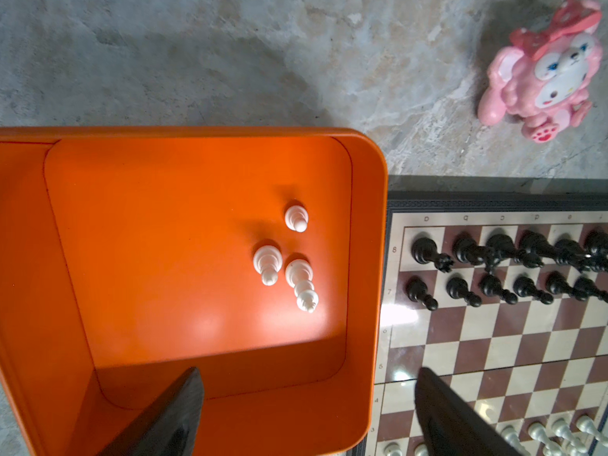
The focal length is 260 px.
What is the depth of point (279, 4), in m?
0.15
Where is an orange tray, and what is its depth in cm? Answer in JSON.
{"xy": [107, 228], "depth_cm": 16.1}
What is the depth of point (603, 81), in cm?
19.7
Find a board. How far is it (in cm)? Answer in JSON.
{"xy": [535, 362], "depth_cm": 24.0}
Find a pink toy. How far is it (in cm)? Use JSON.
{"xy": [540, 72], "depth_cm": 14.9}
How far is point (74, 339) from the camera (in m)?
0.16
